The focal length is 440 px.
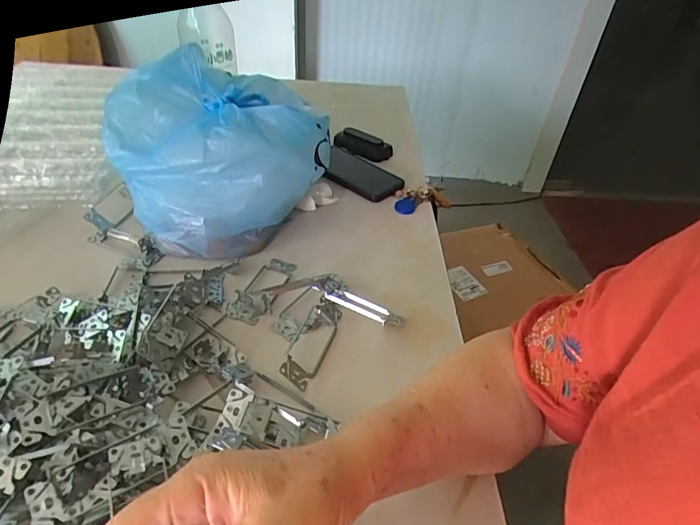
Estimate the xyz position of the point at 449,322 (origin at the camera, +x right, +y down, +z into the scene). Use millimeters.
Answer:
(111, 67, 489)

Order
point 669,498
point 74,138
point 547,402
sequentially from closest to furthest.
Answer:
point 669,498 → point 547,402 → point 74,138

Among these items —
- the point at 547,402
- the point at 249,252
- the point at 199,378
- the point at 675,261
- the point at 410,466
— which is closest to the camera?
the point at 675,261

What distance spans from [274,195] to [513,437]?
1.212 ft

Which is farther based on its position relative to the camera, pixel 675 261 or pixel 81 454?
pixel 81 454

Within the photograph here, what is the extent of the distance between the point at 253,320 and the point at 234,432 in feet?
0.49

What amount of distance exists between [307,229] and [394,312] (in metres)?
0.18

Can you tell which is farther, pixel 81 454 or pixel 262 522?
pixel 81 454

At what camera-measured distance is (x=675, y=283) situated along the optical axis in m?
0.25

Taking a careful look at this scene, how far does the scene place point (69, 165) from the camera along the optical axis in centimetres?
60.4

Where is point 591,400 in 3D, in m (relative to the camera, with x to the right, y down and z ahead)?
(0.175, 0.100, 0.318)

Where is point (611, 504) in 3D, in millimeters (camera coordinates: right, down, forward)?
(131, 121, 220)

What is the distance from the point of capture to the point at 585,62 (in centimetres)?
154.0

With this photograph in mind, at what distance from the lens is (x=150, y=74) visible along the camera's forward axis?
1.751 ft

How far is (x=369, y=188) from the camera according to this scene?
2.416 ft

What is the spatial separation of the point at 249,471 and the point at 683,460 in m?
0.20

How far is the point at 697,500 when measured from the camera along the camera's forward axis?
0.19m

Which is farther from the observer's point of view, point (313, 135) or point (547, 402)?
point (313, 135)

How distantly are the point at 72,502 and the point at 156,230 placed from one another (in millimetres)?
307

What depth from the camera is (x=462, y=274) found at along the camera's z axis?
1104 mm

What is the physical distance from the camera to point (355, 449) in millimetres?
254

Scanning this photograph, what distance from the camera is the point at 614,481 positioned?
0.23m

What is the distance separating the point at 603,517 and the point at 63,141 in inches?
30.29
